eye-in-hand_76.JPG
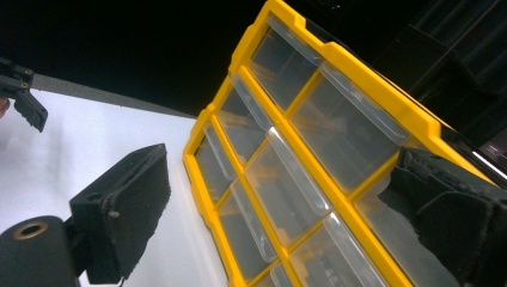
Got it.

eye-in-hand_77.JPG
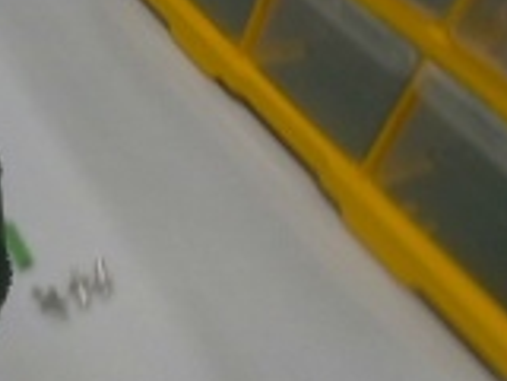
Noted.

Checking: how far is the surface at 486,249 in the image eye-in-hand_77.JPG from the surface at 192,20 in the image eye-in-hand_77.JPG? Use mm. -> roughly 246 mm
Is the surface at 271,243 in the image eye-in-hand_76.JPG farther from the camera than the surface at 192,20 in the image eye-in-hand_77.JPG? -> no
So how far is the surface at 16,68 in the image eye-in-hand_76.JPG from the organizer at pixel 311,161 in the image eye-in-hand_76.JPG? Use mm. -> roughly 326 mm
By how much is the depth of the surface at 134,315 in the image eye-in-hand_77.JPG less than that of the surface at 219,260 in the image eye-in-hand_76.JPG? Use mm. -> 72 mm
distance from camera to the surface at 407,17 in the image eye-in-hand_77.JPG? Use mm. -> roughly 345 mm
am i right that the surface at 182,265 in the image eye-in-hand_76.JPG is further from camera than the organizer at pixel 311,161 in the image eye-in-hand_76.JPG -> yes
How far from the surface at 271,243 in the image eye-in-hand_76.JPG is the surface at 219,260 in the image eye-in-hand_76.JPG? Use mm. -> roughly 112 mm
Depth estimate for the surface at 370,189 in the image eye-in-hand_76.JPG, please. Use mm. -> roughly 231 mm
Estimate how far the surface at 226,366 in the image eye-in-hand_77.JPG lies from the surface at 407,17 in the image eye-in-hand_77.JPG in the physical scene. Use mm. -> roughly 190 mm
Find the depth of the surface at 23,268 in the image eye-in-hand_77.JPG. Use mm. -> roughly 297 mm
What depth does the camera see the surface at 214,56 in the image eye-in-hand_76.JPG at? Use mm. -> roughly 1151 mm
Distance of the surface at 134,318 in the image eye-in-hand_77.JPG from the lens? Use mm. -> roughly 298 mm
